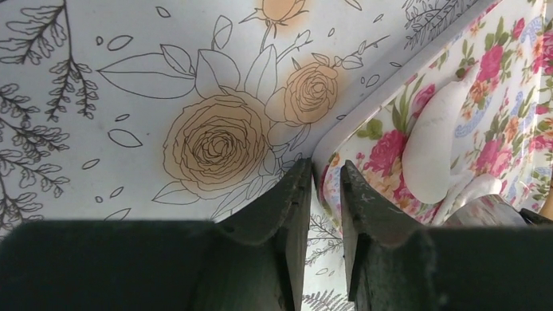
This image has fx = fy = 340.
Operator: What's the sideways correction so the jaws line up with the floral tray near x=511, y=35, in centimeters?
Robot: Looks like 11.5 cm right.
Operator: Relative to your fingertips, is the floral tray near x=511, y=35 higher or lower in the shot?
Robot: The floral tray near x=511, y=35 is higher in the shot.
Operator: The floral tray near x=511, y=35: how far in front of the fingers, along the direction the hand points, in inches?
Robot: The floral tray near x=511, y=35: 3.7 in.
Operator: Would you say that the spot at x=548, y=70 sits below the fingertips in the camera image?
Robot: No.
